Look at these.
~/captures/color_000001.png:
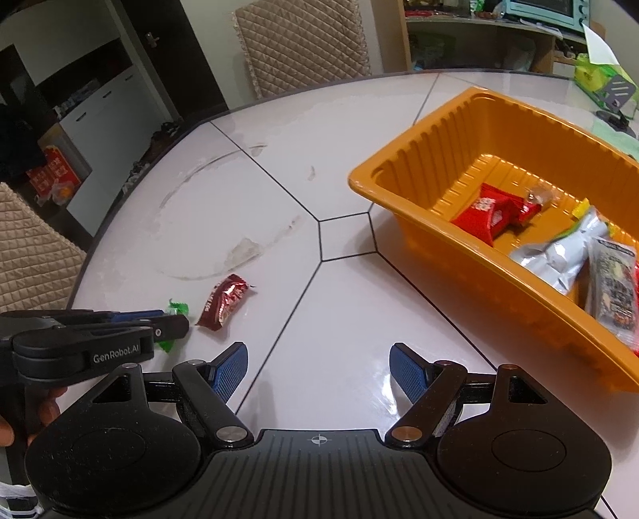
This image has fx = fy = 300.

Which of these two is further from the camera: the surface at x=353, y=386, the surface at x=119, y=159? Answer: surface at x=119, y=159
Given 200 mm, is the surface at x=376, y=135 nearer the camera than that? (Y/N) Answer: N.
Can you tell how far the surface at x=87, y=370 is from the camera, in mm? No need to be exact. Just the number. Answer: 107
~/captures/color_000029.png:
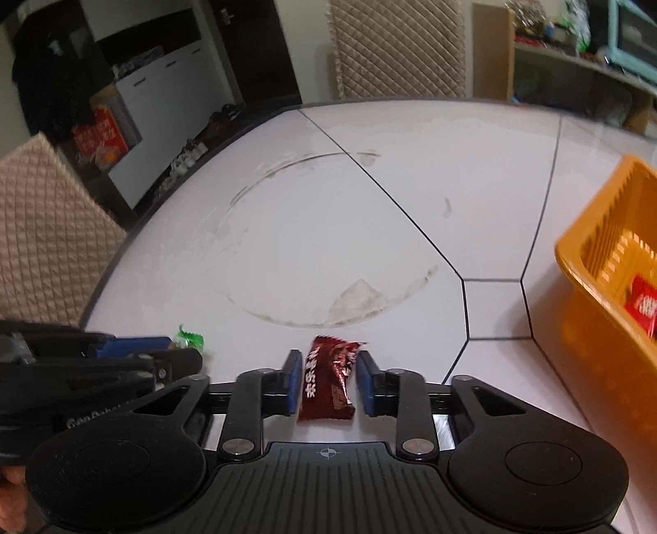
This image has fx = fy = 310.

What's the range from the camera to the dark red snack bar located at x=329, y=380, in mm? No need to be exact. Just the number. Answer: 147
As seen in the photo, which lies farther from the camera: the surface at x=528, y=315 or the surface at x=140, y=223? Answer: surface at x=140, y=223
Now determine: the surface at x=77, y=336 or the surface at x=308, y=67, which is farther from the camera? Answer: surface at x=308, y=67
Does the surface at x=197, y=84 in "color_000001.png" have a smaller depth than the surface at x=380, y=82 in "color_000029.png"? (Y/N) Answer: N.
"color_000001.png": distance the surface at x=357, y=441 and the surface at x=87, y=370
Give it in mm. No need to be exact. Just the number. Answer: 132
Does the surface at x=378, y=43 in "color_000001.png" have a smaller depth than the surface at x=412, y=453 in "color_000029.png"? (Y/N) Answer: N.
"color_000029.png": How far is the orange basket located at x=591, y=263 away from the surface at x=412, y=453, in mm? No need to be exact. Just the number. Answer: 178
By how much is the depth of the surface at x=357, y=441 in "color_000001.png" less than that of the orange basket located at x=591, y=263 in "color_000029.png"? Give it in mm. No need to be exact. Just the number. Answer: 84
